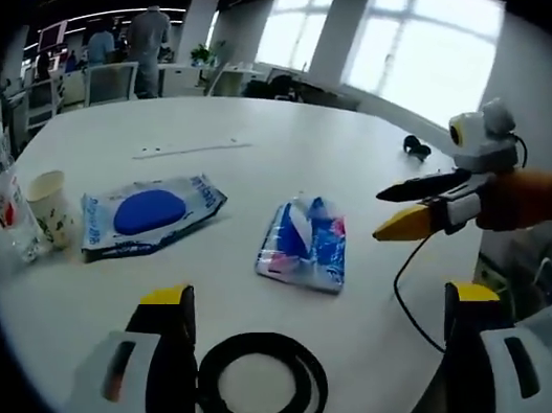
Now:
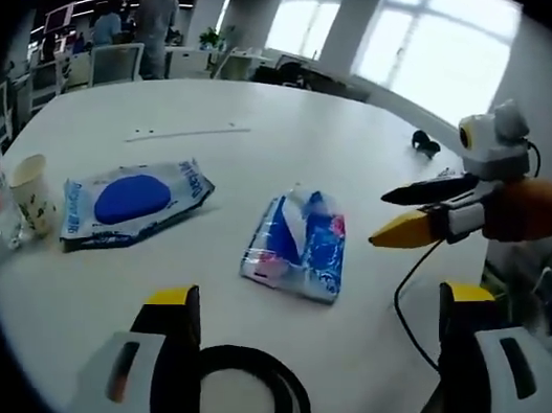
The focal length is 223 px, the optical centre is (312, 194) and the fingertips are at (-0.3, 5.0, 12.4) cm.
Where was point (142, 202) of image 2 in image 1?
[160, 214]
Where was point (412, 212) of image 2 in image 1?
[412, 206]
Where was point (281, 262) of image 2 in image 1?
[291, 260]
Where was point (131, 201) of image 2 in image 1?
[149, 213]
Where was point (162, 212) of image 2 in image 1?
[180, 222]
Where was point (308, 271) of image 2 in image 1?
[316, 265]
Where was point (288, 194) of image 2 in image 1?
[293, 201]
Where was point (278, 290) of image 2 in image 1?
[290, 284]
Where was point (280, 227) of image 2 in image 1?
[288, 230]
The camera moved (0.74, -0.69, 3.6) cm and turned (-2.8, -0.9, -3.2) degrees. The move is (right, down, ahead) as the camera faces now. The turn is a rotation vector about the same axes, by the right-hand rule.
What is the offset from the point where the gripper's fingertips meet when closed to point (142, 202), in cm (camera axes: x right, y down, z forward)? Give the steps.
In image 1: (160, 214)
Lens distortion: too large to triangulate
Depth by eye ≈ 21.2 cm
Right of the camera ≈ -20.6 cm
Down from the camera ≈ 1.0 cm
From the fingertips = (right, down, depth) - fingertips = (-20.6, 1.0, 21.2) - (-0.3, 5.0, 12.4) = (-20.3, -4.0, 8.8) cm
If I closed now, would that point be between the fingertips? no
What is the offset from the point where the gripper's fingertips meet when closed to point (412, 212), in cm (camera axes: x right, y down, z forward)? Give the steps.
In image 1: (412, 206)
Lens distortion: small
Without the rotation = (412, 206) rotated by (2.8, 0.9, 3.2) degrees = (415, 201)
Parallax in y = 201 - 212 = -11 px
Pixels from centre = 201 - 194 = 7 px
Depth = (focal length · move down - pixels from centre · move ahead) / parallax = (223 · (-0.69) - 7 · 3.6) / (-11) = (-153.87 - 25.2) / (-11) = -179.07 / (-11) = 16.3 cm
Right of the camera ≈ 7.8 cm
Down from the camera ≈ 1.5 cm
From the fingertips = (right, down, depth) - fingertips = (7.8, 1.5, 16.3) - (-0.3, 5.0, 12.4) = (8.1, -3.5, 3.9) cm
If I closed now, would that point be between the fingertips? no
